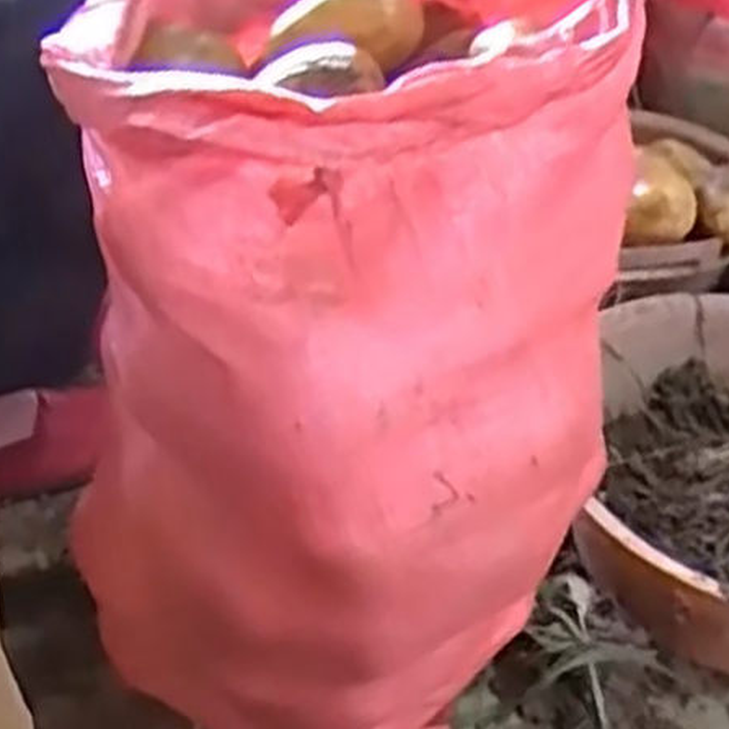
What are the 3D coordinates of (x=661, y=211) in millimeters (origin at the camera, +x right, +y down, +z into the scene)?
(270, -139, 1096)

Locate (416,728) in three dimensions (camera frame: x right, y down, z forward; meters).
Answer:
(0.036, 0.248, 0.792)

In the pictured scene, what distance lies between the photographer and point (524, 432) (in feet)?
1.97

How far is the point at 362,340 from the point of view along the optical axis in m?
0.55

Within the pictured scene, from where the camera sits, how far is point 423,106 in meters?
0.52

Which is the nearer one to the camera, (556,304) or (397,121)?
(397,121)

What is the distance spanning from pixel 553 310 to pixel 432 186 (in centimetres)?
9.3

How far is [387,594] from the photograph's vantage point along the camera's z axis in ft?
1.99

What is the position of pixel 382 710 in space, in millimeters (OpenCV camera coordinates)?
(11, 206, 691)

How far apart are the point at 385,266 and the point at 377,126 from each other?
83 millimetres

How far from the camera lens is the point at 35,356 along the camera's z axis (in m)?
0.85

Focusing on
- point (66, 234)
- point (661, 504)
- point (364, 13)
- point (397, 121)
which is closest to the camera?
point (397, 121)

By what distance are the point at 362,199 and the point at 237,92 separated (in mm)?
79

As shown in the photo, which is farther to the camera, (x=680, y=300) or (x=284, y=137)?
(x=680, y=300)

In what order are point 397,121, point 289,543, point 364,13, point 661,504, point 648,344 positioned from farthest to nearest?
point 648,344 > point 661,504 > point 364,13 > point 289,543 > point 397,121

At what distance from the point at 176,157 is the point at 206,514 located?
18.4 centimetres

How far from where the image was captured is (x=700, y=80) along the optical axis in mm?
1500

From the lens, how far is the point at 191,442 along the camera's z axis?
584mm

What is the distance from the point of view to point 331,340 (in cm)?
53.9

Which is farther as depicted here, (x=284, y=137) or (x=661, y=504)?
(x=661, y=504)

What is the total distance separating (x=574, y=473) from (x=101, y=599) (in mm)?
293

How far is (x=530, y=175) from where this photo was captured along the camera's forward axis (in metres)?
0.59

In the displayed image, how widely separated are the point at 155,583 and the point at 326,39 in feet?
1.03
